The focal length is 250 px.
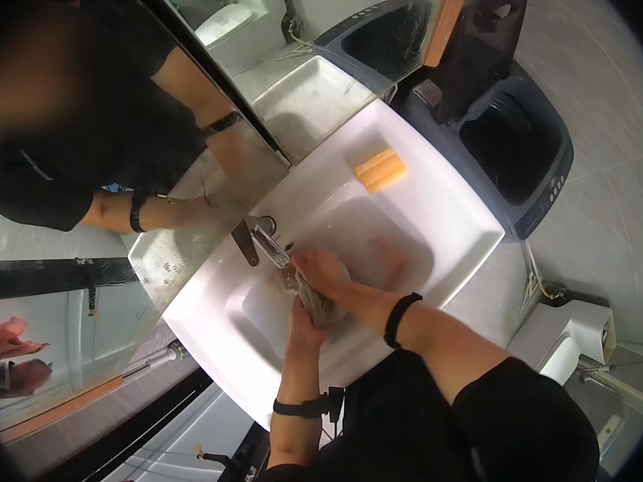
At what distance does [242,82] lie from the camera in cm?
145.2

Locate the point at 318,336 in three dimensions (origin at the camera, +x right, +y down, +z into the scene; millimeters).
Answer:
(-5, 184, 451)

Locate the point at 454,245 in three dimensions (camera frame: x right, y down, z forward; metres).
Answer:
(0.292, 0.010, 0.487)

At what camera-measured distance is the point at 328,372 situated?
53.6 cm

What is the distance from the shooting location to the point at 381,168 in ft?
1.711

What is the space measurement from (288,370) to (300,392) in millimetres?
48

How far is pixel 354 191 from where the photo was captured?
0.593m

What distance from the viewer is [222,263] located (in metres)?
0.572

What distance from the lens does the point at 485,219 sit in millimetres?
471

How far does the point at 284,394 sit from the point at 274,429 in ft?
0.236

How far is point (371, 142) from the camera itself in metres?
0.540

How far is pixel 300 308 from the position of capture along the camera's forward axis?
463 millimetres

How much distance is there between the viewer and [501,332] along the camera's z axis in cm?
121.2

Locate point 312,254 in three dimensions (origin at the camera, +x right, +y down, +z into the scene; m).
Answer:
(-0.018, 0.027, 0.498)
